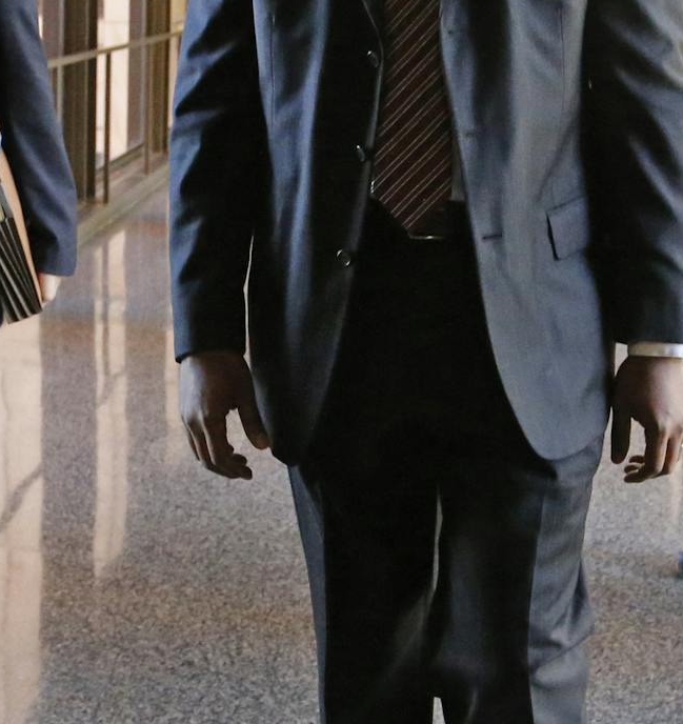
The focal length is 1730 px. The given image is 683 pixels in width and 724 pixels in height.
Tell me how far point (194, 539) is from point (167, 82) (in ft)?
27.3

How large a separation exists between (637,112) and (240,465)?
0.58m

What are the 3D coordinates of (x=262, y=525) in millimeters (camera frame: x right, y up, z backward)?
(-187, -384, -4087)

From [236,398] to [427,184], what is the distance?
324mm

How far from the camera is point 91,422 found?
4.94 m

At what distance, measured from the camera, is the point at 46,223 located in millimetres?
2579

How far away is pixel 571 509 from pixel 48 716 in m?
1.35

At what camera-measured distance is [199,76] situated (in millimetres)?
1888

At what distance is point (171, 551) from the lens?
12.7 ft

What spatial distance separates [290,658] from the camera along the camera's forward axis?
128 inches

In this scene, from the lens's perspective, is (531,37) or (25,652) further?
(25,652)

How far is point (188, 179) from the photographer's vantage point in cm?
190

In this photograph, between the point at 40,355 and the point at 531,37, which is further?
the point at 40,355

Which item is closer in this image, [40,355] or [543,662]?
[543,662]

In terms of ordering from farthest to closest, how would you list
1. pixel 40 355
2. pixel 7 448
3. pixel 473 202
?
pixel 40 355 → pixel 7 448 → pixel 473 202

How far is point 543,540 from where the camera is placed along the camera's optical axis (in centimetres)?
191

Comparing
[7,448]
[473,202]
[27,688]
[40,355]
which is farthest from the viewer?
[40,355]

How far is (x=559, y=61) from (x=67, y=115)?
731 cm

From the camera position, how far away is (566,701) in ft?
6.63

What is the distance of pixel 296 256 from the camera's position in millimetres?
1842

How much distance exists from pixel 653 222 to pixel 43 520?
8.03ft

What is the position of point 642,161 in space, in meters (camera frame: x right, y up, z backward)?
(0.32, 0.21, -1.86)

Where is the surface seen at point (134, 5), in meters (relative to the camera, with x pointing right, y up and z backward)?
(-1.31, 2.26, -10.79)
